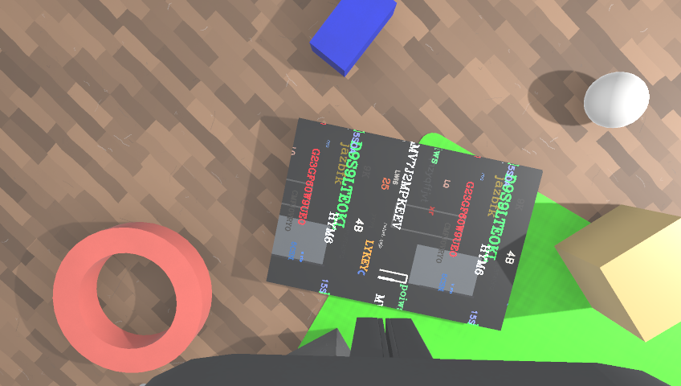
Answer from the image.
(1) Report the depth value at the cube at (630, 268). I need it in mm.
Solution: 277 mm
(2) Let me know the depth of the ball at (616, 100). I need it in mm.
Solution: 290 mm
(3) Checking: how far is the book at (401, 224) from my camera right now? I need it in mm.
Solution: 319 mm
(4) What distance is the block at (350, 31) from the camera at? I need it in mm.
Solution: 297 mm
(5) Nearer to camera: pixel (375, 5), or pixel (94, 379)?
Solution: pixel (375, 5)
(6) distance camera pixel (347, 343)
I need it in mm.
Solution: 349 mm
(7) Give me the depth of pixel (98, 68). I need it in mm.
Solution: 328 mm
